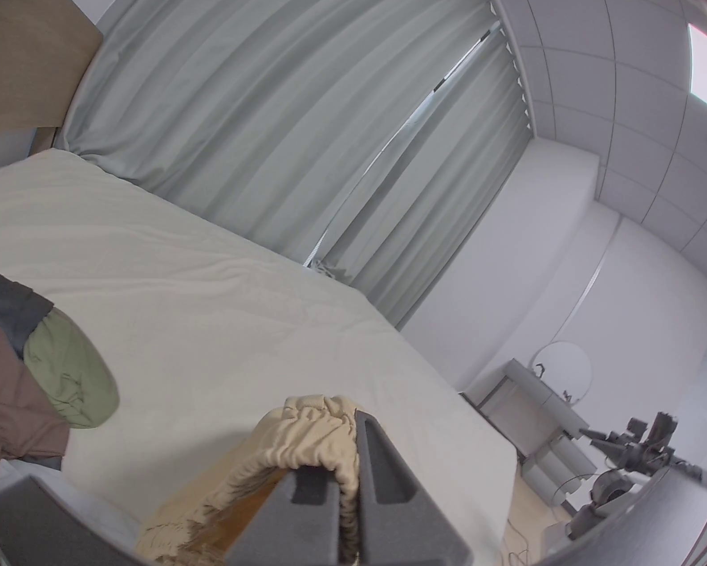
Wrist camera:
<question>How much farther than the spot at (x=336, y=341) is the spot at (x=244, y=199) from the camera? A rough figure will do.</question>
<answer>0.3 m</answer>
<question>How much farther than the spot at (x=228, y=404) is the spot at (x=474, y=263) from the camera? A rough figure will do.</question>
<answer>1.8 m</answer>
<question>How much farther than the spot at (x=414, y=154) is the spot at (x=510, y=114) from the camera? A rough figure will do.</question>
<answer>0.3 m</answer>
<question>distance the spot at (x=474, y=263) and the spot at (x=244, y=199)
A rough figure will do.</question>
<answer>2.0 m</answer>
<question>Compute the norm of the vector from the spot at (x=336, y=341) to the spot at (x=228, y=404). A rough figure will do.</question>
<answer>0.5 m</answer>
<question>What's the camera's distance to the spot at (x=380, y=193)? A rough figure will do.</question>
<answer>1.4 m</answer>
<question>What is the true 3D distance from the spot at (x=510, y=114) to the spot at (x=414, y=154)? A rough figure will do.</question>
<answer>1.4 m</answer>
